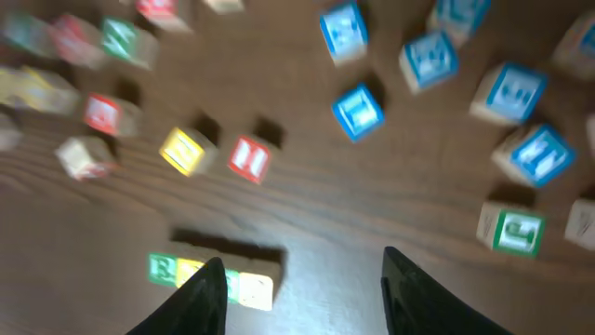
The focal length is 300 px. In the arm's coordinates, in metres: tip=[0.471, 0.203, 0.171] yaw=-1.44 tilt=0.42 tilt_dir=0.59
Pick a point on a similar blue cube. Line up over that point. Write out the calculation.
Similar blue cube: at (356, 108)
Spot straight below the gripper: (334, 193)
Gap right in the image ≈ 0.018 m
Gap up in the image ≈ 0.071 m
Image right, in the arm's axes = (cos(yaw), sin(yaw)) = (cos(-1.44), sin(-1.44)) = (0.130, -0.991)
Image up, in the arm's axes = (-sin(yaw), cos(yaw)) = (0.991, 0.130)
Move = gap right × image right + gap up × image up = 0.018 × (0.130, -0.991) + 0.071 × (0.991, 0.130) = (0.073, -0.009) m
New position = tip + move = (0.471, 0.203) + (0.073, -0.009) = (0.544, 0.194) m
Length of the move = √(0.073² + (-0.009)²) = 0.074 m
Lined up before moving (within 0.02 m)? 0.074 ≥ 0.02, so no
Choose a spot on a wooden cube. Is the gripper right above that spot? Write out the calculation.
Wooden cube: at (511, 228)
Spot straight below the gripper: (334, 193)
Gap right in the image ≈ 0.131 m
Gap up in the image ≈ -0.016 m
Image right, in the arm's axes = (cos(yaw), sin(yaw)) = (cos(-1.44), sin(-1.44)) = (0.130, -0.991)
Image up, in the arm's axes = (-sin(yaw), cos(yaw)) = (0.991, 0.130)
Move = gap right × image right + gap up × image up = 0.131 × (0.130, -0.991) + (-0.016) × (0.991, 0.130) = (0.001, -0.132) m
New position = tip + move = (0.471, 0.203) + (0.001, -0.132) = (0.472, 0.071) m
Length of the move = √(0.001² + (-0.132)²) = 0.132 m
Lined up (within 0.02 m)? 0.132 ≥ 0.02, so no
